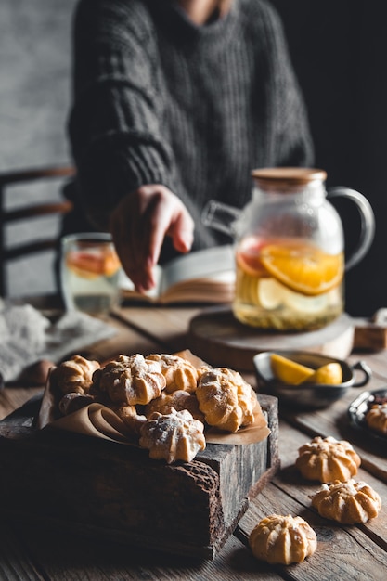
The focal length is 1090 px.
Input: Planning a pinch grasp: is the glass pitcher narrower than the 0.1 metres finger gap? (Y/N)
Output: N
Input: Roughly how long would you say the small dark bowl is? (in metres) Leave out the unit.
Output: 0.11
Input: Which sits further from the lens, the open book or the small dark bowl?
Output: open book
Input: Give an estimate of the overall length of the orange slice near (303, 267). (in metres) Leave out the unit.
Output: 0.10
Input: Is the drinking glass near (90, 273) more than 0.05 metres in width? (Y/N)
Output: Y
